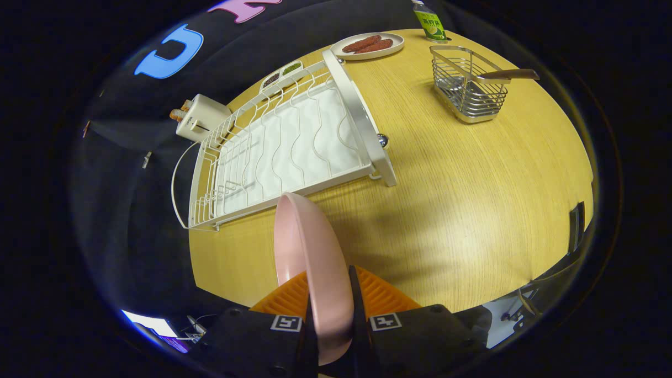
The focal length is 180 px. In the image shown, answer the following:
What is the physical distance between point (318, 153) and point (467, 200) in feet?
0.71

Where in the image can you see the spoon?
(503, 75)

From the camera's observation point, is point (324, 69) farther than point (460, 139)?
Yes

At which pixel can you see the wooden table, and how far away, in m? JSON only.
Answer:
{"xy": [475, 201], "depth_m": 0.160}

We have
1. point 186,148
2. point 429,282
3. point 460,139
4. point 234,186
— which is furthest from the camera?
point 186,148

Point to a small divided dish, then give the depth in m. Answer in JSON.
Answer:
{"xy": [280, 74], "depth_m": 0.420}

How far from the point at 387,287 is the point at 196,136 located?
555 mm

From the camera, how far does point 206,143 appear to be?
0.36 meters

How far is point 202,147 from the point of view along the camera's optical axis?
344 mm

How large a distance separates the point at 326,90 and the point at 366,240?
0.32m

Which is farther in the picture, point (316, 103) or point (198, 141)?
point (198, 141)

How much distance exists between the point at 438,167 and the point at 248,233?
1.062ft

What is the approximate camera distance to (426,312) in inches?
2.30

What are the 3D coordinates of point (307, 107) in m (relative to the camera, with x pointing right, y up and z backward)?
(-0.054, 0.179, -0.312)

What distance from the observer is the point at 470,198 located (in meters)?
0.16

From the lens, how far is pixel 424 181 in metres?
0.20

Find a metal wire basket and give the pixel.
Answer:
(466,88)

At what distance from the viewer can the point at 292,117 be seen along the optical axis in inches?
12.63

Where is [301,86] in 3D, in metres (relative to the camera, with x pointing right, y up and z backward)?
(-0.077, 0.267, -0.345)

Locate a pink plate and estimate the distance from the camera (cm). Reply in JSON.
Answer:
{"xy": [310, 256], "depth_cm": 8.7}

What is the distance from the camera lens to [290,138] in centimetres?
30.4

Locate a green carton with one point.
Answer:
(430, 21)

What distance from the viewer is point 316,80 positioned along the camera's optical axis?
335mm
